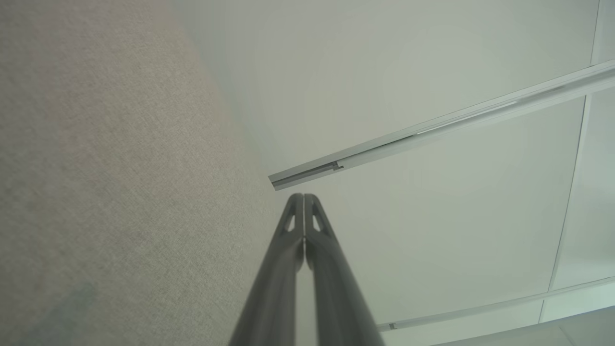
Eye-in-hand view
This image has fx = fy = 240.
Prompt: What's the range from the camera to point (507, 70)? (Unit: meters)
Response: From the lens, point (507, 70) is about 0.617m away.

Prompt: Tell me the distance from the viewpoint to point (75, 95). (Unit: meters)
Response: Point (75, 95) sits 0.156m from the camera.

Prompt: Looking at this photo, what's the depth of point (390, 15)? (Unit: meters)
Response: The distance between the lens and point (390, 15) is 0.568m.

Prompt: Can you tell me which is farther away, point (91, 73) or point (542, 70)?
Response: Comparing point (91, 73) with point (542, 70), the object at greater depth is point (542, 70).

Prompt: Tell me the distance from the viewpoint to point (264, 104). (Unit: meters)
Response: Relative to the camera, point (264, 104) sits at a depth of 0.689m.

